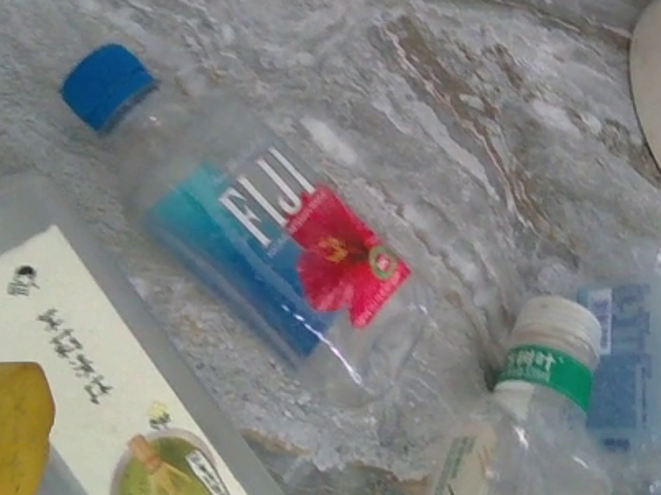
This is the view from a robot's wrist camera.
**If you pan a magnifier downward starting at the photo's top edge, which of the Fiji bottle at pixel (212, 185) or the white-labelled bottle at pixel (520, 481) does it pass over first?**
The Fiji bottle

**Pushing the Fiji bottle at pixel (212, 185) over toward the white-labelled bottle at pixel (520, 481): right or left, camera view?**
Right

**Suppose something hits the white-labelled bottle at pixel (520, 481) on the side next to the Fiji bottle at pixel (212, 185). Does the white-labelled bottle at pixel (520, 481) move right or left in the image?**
Right

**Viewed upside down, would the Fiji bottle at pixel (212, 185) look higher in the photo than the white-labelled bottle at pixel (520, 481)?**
No

